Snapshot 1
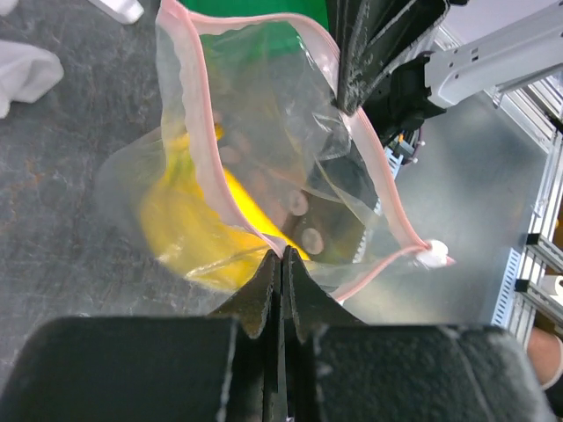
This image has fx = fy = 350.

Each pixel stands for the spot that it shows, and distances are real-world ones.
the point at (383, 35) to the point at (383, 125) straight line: 38 cm
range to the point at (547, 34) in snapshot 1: 35 cm
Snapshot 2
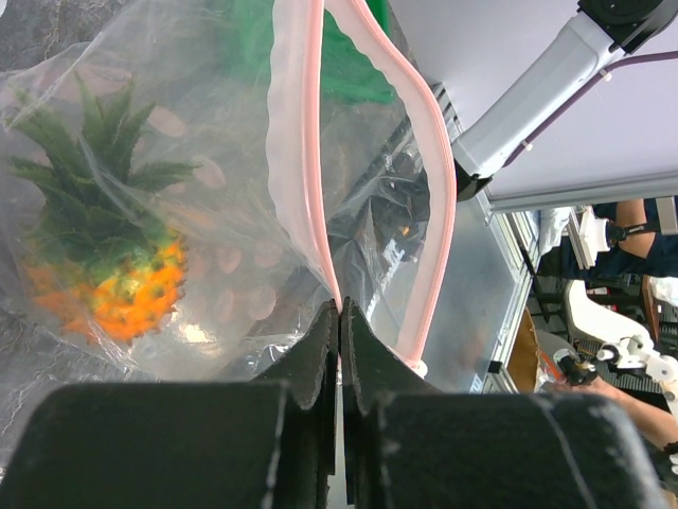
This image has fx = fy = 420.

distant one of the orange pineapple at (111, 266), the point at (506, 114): the point at (506, 114)
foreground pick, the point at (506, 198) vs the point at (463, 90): the point at (463, 90)
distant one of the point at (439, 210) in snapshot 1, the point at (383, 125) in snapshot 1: the point at (439, 210) in snapshot 1
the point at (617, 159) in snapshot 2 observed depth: 74 cm
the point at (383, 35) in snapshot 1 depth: 19 cm
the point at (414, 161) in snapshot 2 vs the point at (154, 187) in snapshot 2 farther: the point at (414, 161) in snapshot 2
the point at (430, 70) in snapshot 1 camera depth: 46 cm
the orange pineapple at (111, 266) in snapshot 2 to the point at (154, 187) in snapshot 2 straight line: 8 cm
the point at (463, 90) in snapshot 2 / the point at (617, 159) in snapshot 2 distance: 30 cm
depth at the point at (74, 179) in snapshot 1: 41 cm
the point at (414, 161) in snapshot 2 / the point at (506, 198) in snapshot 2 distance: 33 cm
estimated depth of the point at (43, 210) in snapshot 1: 40 cm
